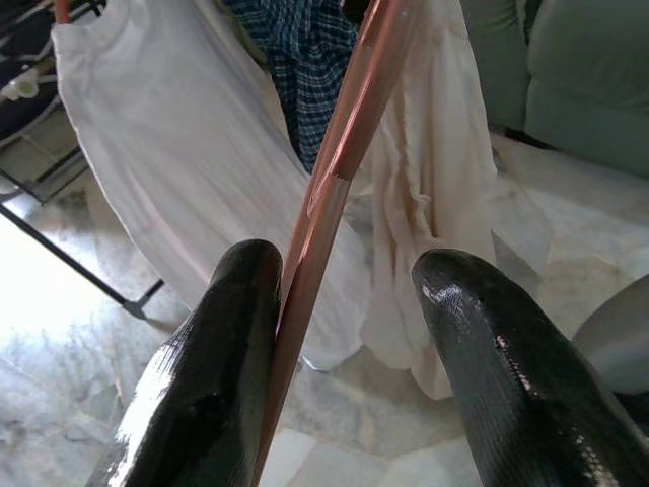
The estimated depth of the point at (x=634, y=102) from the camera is 0.80 meters.
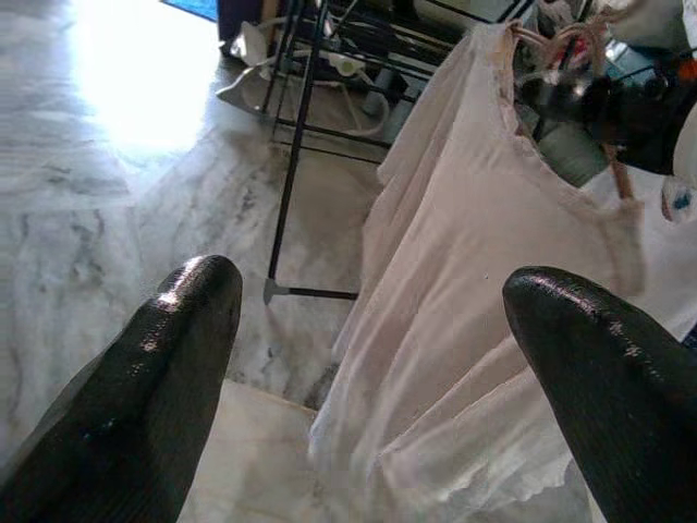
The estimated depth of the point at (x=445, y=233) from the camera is 0.44 meters.
